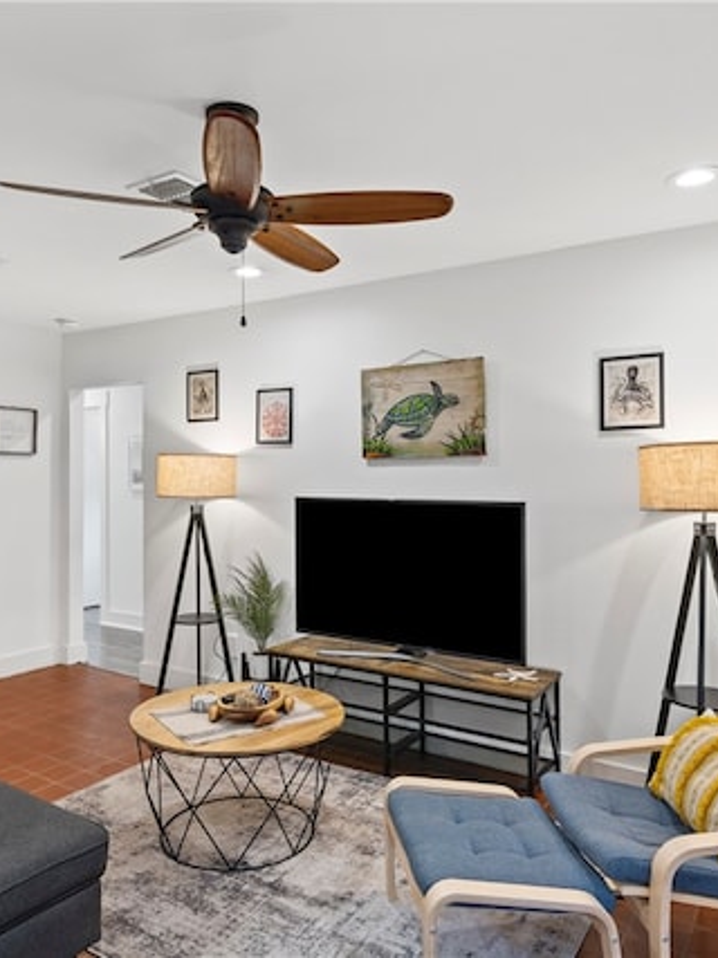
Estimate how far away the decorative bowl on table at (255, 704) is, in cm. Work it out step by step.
Edge pixels: (209, 705), (294, 705)
Real size ≈ 33.3 cm
Apparent size = 294 − 209 = 85 px
Focal length ≈ 750 px
Distance = focal length × real size / apparent size = 750 × 33.3 / 85 = 293.8 cm
